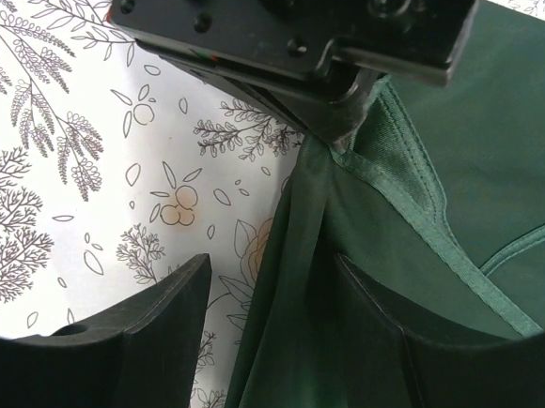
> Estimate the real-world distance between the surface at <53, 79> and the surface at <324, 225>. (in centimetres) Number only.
12.0
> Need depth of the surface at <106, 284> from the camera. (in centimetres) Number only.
14.7
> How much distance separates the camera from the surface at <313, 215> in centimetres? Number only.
14.5
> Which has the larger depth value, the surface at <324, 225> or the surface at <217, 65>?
surface at <324, 225>
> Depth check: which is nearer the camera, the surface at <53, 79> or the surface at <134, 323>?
surface at <134, 323>
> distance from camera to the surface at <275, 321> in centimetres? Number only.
14.6
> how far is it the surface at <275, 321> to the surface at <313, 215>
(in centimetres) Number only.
4.5
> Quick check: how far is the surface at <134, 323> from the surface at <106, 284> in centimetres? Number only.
7.7
